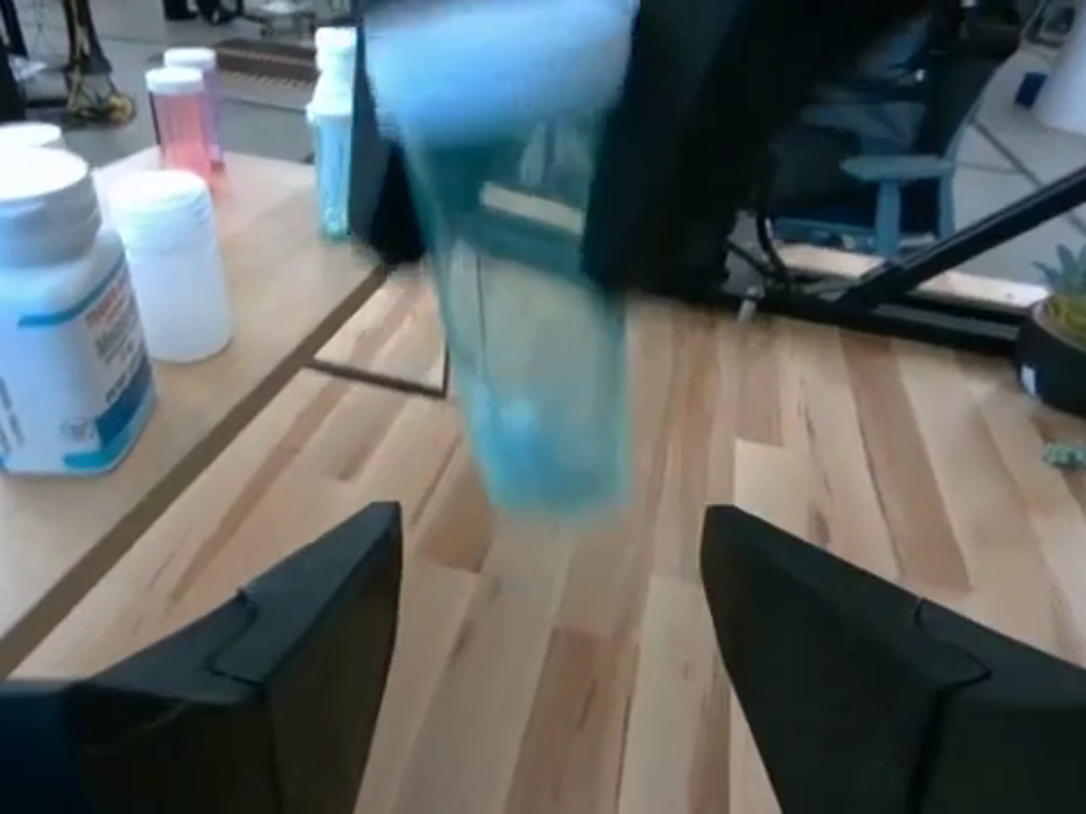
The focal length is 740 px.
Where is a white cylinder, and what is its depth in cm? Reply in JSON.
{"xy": [161, 202], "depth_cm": 23.9}
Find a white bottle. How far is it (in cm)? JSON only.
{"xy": [30, 292], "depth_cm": 18.1}
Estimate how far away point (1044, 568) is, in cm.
41.8
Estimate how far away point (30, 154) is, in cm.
19.1
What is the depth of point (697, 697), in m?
0.335
